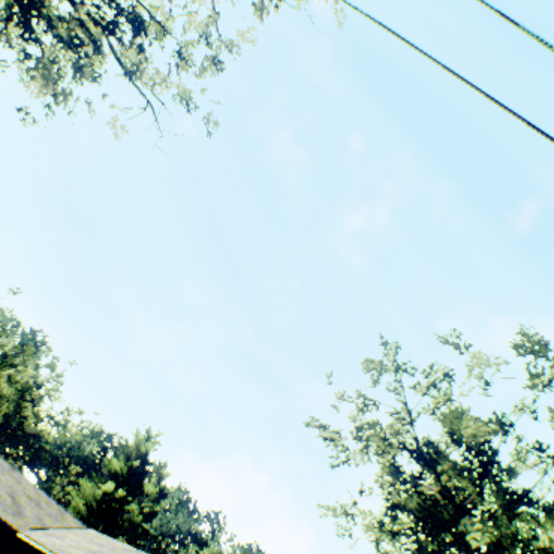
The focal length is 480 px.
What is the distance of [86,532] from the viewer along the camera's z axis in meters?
22.6

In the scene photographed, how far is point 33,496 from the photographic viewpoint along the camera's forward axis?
21.6 m

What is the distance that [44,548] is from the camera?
49.4 ft

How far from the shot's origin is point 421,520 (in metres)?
24.3

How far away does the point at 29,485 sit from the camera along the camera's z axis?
73.3ft

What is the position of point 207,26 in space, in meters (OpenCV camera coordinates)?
(-2.19, -7.39, 14.06)

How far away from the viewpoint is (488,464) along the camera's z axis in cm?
2461

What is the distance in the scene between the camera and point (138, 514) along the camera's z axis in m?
63.4

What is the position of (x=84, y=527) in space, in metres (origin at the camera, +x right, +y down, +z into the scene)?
(-10.57, 13.64, 24.40)

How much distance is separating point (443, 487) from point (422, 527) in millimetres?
2412

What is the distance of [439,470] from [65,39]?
22273 millimetres

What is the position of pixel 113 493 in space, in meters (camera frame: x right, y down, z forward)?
(-20.40, 26.53, 55.64)

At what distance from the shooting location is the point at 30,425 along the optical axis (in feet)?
239

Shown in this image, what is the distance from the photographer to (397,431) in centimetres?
2471
